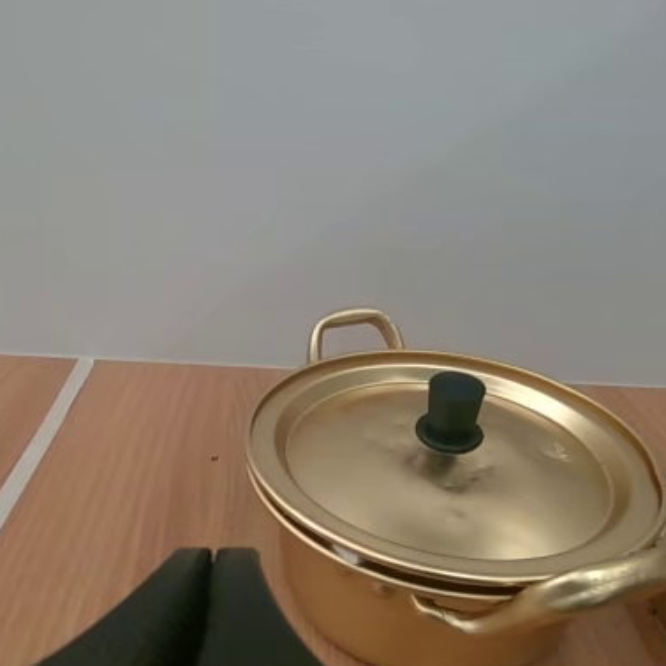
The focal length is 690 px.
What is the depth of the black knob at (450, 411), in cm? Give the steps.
Actual size ≈ 3.3 cm
Edges: (449, 453), (452, 372)
Size in the image = √((452 − 449)² + (453 − 372)²) = 81 px
Distance = focal length × actual size ÷ size in the image = 690 × 3.3 ÷ 81 = 28.1 cm
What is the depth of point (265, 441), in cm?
28.6
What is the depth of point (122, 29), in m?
0.39
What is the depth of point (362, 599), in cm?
24.7
